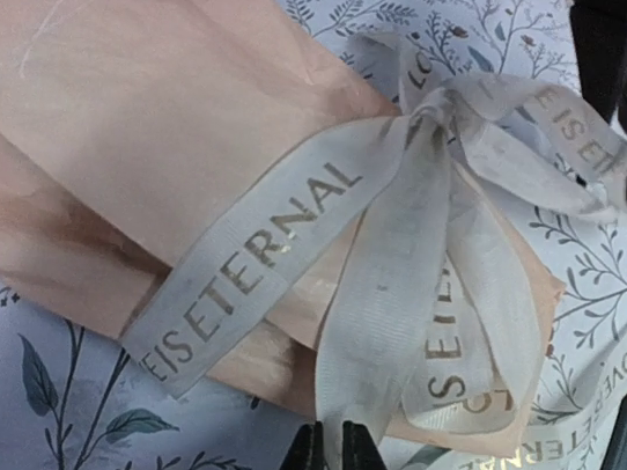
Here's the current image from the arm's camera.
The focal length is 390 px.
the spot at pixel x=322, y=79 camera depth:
14.7 cm
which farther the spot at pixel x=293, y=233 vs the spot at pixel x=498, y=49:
The spot at pixel x=498, y=49
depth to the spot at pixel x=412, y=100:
16.5 cm
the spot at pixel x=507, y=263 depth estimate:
11.4 cm
